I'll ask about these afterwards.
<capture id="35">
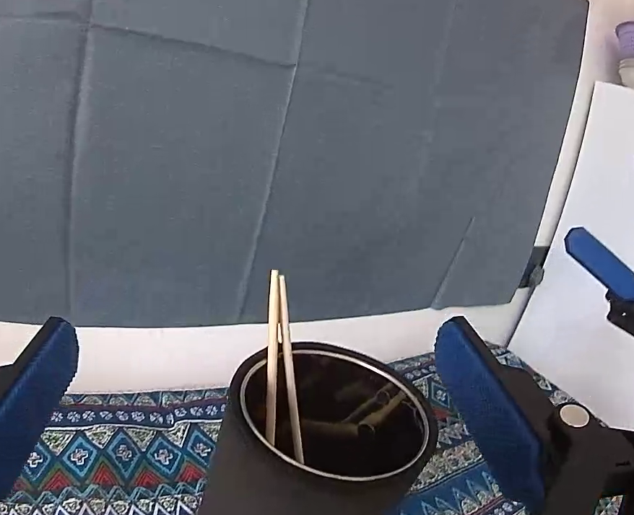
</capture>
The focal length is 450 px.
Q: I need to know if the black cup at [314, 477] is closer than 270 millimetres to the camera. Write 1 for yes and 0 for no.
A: 1
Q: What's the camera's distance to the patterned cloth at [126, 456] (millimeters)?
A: 309
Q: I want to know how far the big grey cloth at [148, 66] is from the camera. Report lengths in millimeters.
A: 347
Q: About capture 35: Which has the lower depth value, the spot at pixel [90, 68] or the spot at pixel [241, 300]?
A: spot at pixel [90, 68]
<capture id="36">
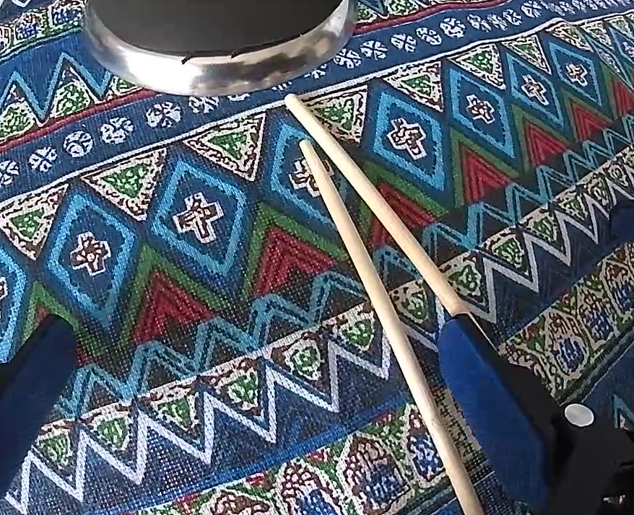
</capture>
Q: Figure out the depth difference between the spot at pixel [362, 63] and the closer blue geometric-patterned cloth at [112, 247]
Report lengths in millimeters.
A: 38
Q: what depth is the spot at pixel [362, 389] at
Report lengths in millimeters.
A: 116
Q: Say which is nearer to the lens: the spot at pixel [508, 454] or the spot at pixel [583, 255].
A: spot at pixel [508, 454]
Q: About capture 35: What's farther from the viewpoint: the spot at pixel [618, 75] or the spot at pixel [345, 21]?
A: spot at pixel [618, 75]
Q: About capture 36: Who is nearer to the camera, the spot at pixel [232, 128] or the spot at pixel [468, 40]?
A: spot at pixel [232, 128]
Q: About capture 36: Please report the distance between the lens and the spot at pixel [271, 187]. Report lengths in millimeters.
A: 134
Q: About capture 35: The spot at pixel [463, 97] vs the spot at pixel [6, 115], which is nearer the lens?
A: spot at pixel [6, 115]
